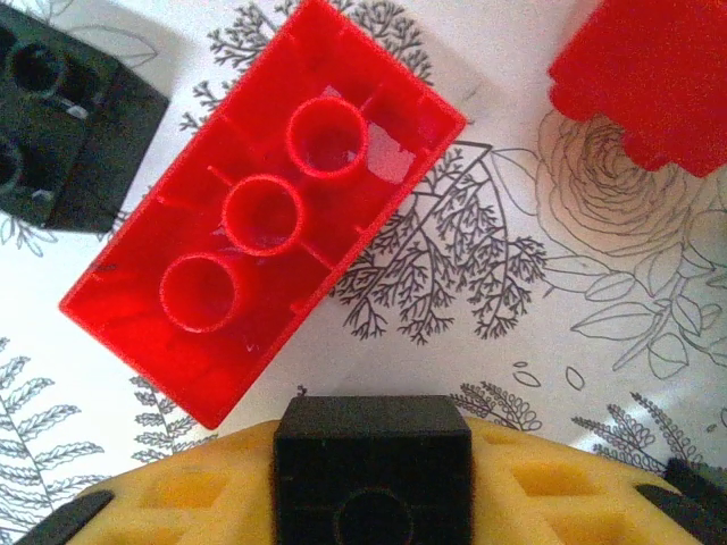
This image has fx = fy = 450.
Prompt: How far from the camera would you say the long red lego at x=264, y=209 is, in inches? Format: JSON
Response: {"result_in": 3.1}

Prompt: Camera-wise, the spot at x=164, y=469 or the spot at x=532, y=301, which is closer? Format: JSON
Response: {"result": "spot at x=164, y=469"}

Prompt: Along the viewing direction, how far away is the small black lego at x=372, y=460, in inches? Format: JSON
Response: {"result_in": 2.9}

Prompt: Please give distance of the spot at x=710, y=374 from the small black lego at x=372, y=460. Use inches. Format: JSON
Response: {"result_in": 3.0}

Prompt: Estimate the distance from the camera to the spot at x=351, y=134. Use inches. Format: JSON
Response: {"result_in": 3.1}

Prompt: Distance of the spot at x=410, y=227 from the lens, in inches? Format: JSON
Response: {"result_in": 3.6}

